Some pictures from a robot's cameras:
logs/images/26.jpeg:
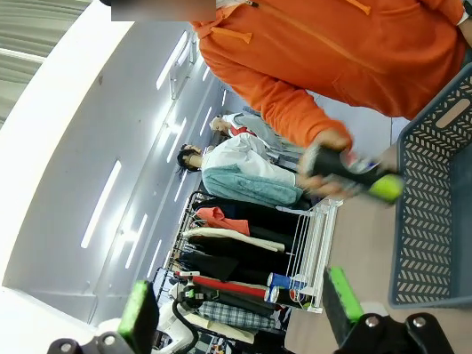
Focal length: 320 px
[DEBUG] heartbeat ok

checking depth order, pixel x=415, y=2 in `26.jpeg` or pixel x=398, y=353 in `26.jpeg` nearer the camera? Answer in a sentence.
Comparing pixel x=415, y=2 in `26.jpeg` and pixel x=398, y=353 in `26.jpeg`, the smaller distance from the camera belongs to pixel x=398, y=353 in `26.jpeg`.
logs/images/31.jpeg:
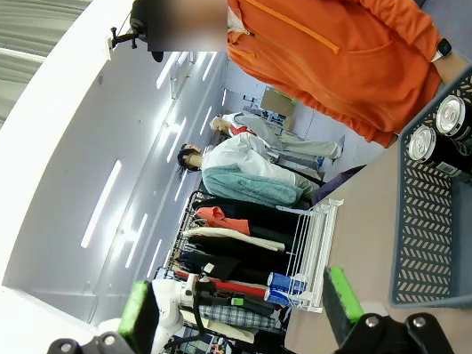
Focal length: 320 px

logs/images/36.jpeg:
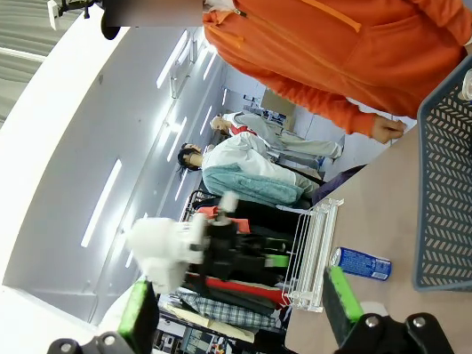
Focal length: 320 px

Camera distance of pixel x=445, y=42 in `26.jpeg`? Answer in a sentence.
The camera is separated from pixel x=445, y=42 in `26.jpeg` by 0.529 m.
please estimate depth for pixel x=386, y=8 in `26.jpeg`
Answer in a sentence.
Along the camera's viewing axis, pixel x=386, y=8 in `26.jpeg` is 0.501 m out.
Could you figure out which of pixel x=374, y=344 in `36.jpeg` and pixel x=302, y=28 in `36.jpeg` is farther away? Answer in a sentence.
Between pixel x=374, y=344 in `36.jpeg` and pixel x=302, y=28 in `36.jpeg`, the object deeper in the scene is pixel x=302, y=28 in `36.jpeg`.
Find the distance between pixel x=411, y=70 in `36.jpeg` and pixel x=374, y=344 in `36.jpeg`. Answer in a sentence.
The vector from pixel x=411, y=70 in `36.jpeg` to pixel x=374, y=344 in `36.jpeg` has a length of 0.642 m.
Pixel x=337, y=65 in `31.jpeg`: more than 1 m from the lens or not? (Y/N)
N
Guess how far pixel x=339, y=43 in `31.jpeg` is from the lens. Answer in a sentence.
The image puts pixel x=339, y=43 in `31.jpeg` at a depth of 0.653 m.
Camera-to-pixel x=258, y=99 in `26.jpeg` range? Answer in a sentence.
The depth of pixel x=258, y=99 in `26.jpeg` is 0.699 m.
